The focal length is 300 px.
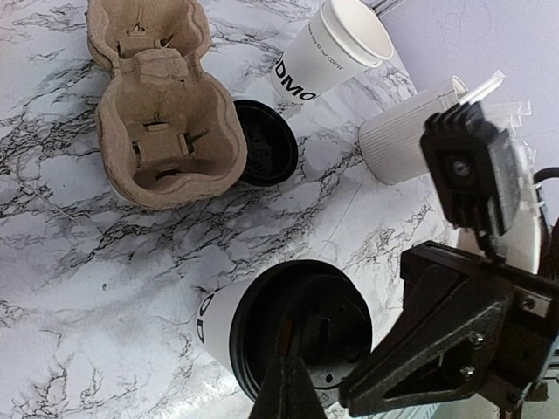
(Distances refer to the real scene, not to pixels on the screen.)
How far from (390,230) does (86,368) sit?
38.4cm

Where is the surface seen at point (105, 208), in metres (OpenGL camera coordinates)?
(-0.137, 0.006, -0.197)

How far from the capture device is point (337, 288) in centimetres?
15.2

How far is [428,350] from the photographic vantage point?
9.9 centimetres

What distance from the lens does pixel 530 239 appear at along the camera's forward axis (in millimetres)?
108

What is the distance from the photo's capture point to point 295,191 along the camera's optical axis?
1.012ft

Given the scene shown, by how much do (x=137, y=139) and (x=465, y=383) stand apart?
267 millimetres

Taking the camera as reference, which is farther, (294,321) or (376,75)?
(376,75)

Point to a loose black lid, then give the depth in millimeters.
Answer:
(266, 153), 292 millimeters

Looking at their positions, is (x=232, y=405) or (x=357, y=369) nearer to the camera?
(x=357, y=369)

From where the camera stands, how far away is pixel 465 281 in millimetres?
116

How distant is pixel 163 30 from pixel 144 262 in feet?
0.715

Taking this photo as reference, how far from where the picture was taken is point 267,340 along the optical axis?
0.413 feet

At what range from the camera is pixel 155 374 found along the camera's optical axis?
0.623 feet

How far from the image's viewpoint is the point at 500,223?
3.89 inches

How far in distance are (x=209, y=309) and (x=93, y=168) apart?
143 mm

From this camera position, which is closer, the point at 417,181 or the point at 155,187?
the point at 155,187

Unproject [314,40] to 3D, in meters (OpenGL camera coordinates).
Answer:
(0.029, 0.168, -0.250)
